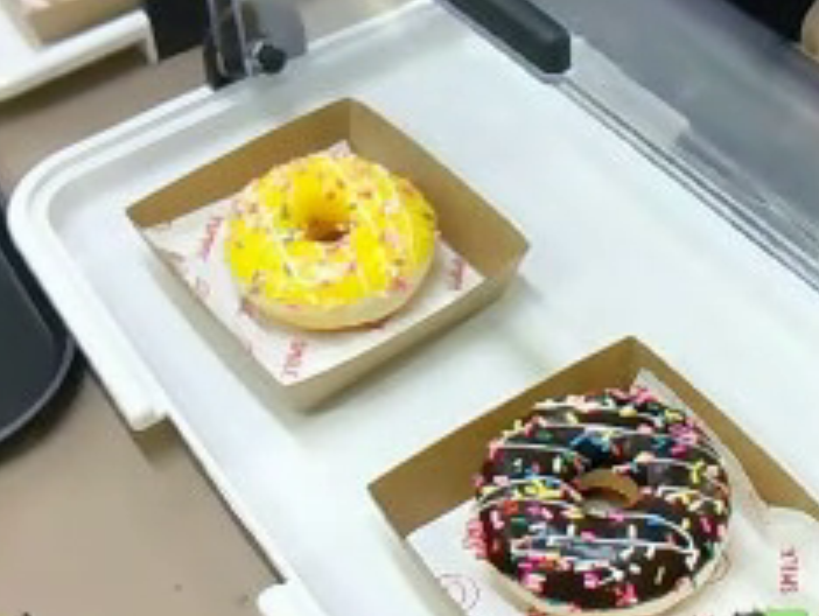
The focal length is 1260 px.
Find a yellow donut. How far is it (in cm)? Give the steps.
Position in the image: (334, 236)
Endpoints: (225, 241), (435, 241)
Size in pixels = 435 − 225 = 210 px
True size ≈ 9.3 cm
Distance from the camera = focal length × true size / size in pixels = 1260 × 9.3 / 210 = 55.8 cm
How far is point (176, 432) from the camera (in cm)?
52.2
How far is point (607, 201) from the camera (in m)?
0.612
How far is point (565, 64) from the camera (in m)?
0.375
